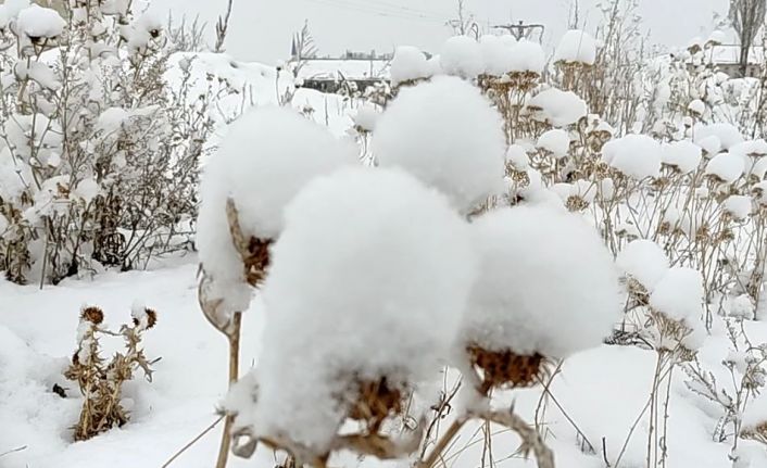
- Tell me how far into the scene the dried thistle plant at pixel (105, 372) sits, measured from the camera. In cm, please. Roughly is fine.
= 237
